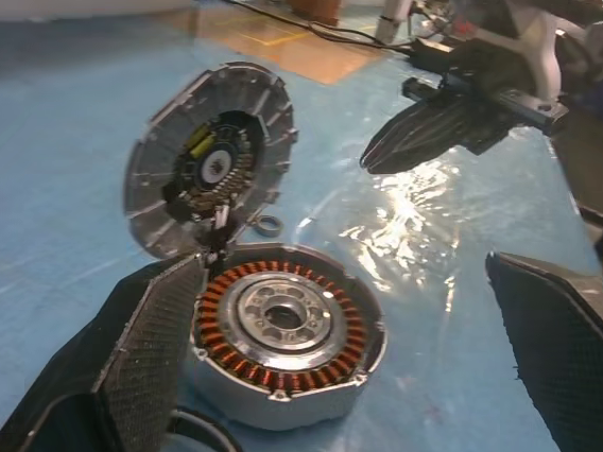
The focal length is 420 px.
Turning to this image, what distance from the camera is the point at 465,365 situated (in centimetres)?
22.5

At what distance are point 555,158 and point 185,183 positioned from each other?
1.971 ft

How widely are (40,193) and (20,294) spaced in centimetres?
9.2

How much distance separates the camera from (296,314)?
0.194 metres

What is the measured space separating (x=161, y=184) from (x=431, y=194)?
0.977 feet

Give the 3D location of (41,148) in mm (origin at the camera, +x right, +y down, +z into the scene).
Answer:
(-195, -59, 310)

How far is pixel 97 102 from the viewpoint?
15.70 inches

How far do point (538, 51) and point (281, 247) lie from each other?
0.173 meters

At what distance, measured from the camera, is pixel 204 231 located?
0.192m

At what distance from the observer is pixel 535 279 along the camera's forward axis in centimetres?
8.2

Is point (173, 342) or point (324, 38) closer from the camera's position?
point (173, 342)

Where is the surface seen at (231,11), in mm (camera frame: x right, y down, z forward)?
(-160, -497, 963)

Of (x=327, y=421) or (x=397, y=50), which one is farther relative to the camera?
(x=397, y=50)

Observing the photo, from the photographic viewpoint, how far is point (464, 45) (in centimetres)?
24.7

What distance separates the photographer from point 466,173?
0.465 meters

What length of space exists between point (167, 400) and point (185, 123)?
10.2 cm

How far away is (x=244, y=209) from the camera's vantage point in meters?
0.208

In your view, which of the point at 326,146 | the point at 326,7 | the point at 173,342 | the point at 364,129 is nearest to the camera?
the point at 173,342

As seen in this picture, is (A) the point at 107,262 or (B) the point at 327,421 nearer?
(B) the point at 327,421

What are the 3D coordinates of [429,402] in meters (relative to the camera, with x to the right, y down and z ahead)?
(0.061, 0.085, 0.201)

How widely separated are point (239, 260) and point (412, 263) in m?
0.138

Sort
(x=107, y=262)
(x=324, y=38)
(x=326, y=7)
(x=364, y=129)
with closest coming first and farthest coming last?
1. (x=107, y=262)
2. (x=364, y=129)
3. (x=324, y=38)
4. (x=326, y=7)

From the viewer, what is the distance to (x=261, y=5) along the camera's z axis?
41.22 inches
